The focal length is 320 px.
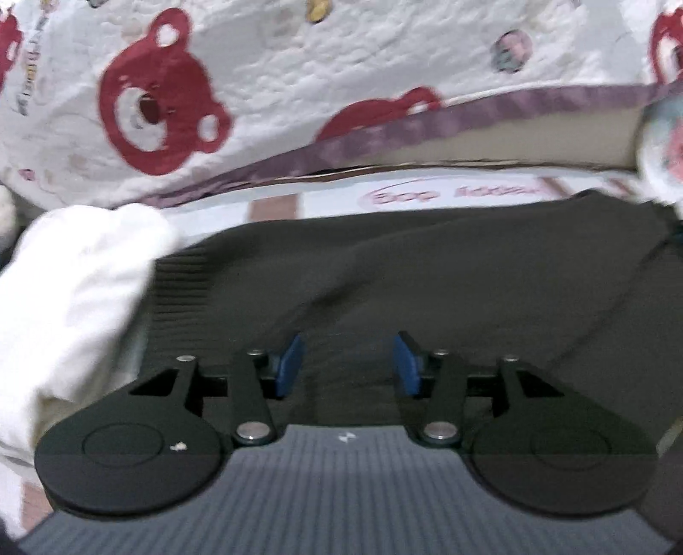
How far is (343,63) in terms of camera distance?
0.357 metres

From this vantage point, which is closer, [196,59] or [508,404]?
[508,404]

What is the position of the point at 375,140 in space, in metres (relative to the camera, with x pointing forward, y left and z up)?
(0.430, -0.045, 0.175)

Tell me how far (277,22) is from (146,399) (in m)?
0.427

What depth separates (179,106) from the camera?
370 millimetres

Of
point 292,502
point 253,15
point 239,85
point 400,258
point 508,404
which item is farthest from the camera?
point 239,85

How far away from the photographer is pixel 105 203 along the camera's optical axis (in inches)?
17.16

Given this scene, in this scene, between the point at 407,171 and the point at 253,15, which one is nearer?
the point at 253,15

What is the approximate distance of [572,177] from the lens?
1.391 feet

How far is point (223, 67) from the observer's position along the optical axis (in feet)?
1.130

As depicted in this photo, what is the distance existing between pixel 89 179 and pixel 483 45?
67.2 centimetres

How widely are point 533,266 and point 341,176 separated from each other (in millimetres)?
294

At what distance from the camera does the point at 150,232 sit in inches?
11.23

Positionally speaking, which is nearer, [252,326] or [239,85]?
[252,326]

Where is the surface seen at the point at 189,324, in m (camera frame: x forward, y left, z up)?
(0.234, 0.126, -0.049)

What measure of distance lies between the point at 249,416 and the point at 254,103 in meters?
0.418

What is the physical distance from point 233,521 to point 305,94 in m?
0.436

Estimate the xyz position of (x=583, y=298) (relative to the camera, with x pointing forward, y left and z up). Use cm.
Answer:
(20.1, -19.2, -2.8)

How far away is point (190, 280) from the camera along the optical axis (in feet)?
0.840

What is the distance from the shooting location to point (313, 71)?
1.186ft

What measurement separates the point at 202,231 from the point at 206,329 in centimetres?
17.8

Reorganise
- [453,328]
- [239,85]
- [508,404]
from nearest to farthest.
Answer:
[508,404] < [453,328] < [239,85]

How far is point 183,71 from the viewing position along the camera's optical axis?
1.103ft
